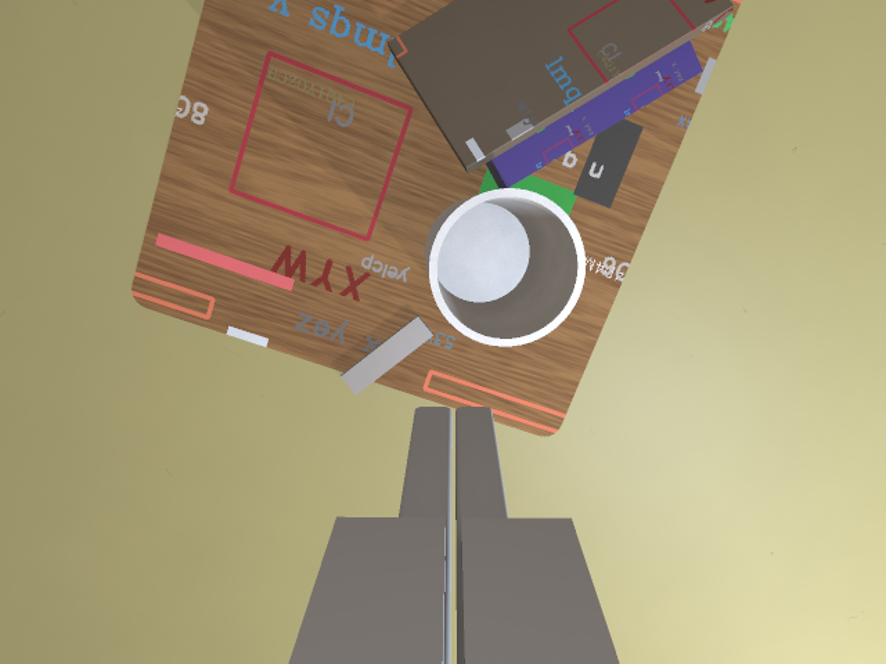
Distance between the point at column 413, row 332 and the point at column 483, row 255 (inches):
2.5
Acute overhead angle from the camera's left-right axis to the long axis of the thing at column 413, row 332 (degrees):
38
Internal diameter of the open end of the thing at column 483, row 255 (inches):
2.4
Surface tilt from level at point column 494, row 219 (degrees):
0
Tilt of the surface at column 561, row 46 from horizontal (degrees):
25
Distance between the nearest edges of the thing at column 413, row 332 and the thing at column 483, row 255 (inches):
0.8
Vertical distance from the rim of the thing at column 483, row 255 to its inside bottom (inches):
3.7
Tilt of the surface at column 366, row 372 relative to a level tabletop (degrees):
0
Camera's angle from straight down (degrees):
13
